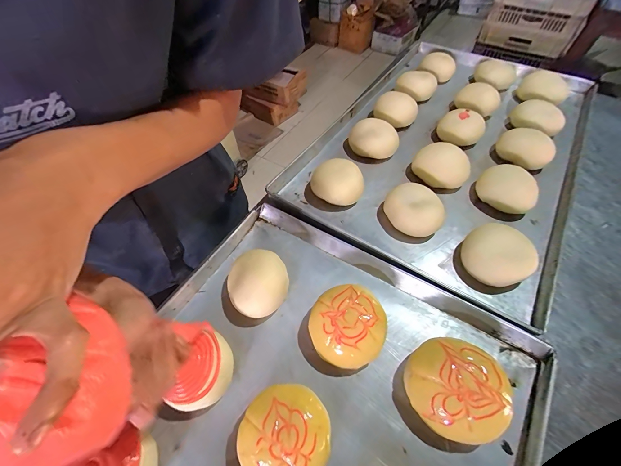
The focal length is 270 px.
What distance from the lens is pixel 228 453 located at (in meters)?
0.31

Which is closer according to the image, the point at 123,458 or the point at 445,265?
the point at 123,458

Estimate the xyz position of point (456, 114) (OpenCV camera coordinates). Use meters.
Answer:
(0.298, -0.243, 0.556)

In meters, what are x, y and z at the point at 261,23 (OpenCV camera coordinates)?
(-0.046, -0.197, 0.255)

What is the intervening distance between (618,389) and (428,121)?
1.726 ft

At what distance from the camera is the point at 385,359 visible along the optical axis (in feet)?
1.14

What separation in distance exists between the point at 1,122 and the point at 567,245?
0.66m

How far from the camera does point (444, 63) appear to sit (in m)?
0.67

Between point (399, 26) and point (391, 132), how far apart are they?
1.97 metres

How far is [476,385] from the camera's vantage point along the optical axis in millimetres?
278

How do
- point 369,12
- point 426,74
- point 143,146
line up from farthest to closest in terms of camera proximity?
point 369,12 → point 426,74 → point 143,146

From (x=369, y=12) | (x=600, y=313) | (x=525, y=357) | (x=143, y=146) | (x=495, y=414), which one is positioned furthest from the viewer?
(x=369, y=12)

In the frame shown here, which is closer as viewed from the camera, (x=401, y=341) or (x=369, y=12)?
(x=401, y=341)

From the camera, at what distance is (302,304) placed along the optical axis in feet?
1.27

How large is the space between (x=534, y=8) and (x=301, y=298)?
1.32 meters

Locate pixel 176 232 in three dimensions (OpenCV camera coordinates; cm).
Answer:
(-19.7, -0.1, 40.1)

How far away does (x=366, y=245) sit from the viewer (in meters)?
0.41

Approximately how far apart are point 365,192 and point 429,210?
0.13 meters

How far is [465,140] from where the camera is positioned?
0.54 m

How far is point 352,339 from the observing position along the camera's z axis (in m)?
0.32

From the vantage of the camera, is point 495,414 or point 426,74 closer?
point 495,414

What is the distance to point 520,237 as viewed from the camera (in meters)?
0.39
